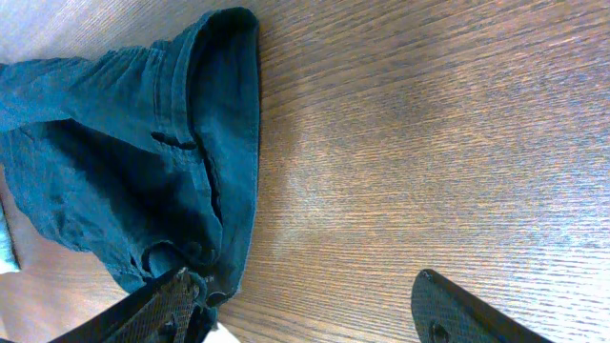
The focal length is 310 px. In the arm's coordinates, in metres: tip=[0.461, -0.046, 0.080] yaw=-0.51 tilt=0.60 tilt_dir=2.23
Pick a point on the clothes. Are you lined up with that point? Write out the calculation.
Clothes: at (125, 151)
Going straight down, the gripper lands at: (390, 206)
Error right in the picture ~ -0.243 m
Error up in the picture ~ 0.012 m
Picture right, in the arm's axes = (cos(yaw), sin(yaw)) = (cos(-0.51), sin(-0.51)) = (0.873, -0.488)
Picture up, in the arm's axes = (-sin(yaw), cos(yaw)) = (0.488, 0.873)
Move = error right * picture right + error up * picture up = -0.243 * (0.873, -0.488) + 0.012 * (0.488, 0.873) = (-0.206, 0.129) m
Target = tip + move = (0.461, -0.046) + (-0.206, 0.129) = (0.255, 0.083) m
Distance to move = sqrt((-0.206)**2 + 0.129**2) = 0.243 m
Lined up (within 0.02 m)? 0.243 >= 0.02, so no
